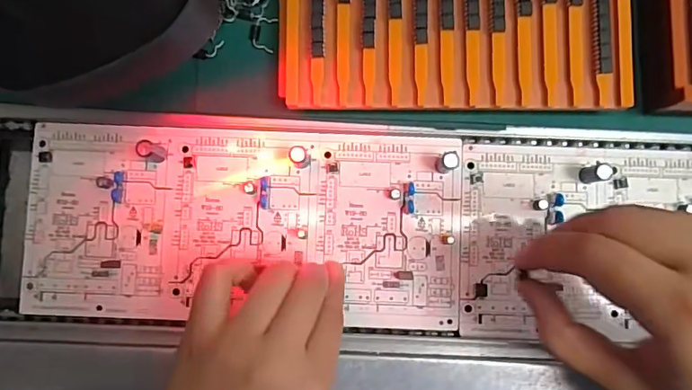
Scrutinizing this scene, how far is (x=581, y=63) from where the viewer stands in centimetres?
26.9

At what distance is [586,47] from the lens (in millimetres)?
269

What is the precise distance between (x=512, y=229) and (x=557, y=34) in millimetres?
110

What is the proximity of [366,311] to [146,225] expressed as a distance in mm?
138

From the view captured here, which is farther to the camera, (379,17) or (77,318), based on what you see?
(77,318)

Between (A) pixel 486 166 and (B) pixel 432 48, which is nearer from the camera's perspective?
(B) pixel 432 48

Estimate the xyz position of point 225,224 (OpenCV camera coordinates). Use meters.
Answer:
(-0.071, 0.017, 0.298)

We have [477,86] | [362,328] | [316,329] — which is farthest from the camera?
[362,328]

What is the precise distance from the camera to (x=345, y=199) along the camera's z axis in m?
0.300

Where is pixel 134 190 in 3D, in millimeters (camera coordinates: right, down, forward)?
(-125, -2, 299)

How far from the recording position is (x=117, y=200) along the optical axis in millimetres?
296

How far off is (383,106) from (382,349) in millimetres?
135

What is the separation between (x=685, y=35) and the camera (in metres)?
0.266

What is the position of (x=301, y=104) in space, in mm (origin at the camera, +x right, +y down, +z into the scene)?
(-23, -48, 267)

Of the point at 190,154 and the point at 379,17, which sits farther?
the point at 190,154

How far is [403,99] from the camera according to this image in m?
0.268

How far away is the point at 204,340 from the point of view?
0.745 ft

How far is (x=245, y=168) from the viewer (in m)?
0.300

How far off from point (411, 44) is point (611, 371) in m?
0.178

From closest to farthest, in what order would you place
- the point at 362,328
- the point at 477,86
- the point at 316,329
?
the point at 316,329
the point at 477,86
the point at 362,328

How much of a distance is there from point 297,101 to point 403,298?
0.128 meters

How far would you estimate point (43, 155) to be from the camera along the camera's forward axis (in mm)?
301
